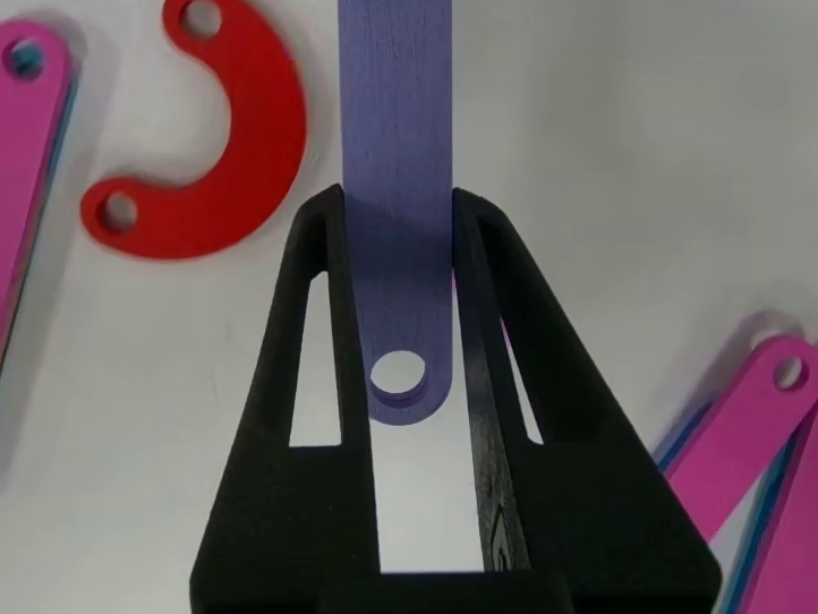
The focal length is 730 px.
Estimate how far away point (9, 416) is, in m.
0.19
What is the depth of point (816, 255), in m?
0.19
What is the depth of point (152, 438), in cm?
19.3
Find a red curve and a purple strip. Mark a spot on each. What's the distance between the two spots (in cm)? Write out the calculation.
Red curve: pixel (228, 165), depth: about 17.7 cm
Purple strip: pixel (393, 69), depth: about 11.8 cm
Difference in the image plane: about 3.7 cm
Depth difference = 17.7 - 11.8 = 5.9 cm
Straight-line distance = sqrt(difference in the image plane^2 + depth difference^2) = sqrt(3.7^2 + 5.9^2) = 7.0 cm
